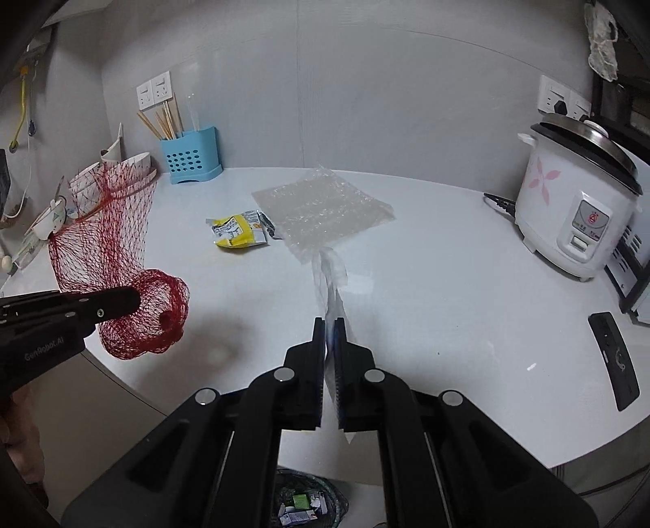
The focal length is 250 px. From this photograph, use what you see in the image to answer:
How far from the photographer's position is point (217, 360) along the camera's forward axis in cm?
21.1

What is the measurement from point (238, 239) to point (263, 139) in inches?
13.35

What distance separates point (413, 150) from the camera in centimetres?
47.3

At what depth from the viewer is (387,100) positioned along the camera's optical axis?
1.362 feet

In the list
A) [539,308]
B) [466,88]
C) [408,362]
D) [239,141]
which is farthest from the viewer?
[239,141]

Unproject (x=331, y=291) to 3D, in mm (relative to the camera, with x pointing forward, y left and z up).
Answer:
(152, 0, -16)

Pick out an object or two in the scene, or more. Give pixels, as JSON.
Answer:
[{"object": "clear plastic wrapper", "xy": [331, 280]}]

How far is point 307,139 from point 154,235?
38.0 centimetres

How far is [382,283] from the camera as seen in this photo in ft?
0.93

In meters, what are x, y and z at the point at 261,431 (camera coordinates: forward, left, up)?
(0.053, 0.018, -0.043)

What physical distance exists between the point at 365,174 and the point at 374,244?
10.15 inches

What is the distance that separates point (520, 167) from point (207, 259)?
0.64 meters

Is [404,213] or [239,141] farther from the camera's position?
[239,141]

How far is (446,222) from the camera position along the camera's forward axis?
38.5cm

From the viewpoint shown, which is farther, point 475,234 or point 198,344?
point 475,234

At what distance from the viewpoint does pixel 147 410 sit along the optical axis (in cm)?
16.3

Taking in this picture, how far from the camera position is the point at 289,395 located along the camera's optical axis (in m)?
0.07

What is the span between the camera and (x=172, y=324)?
0.424 ft
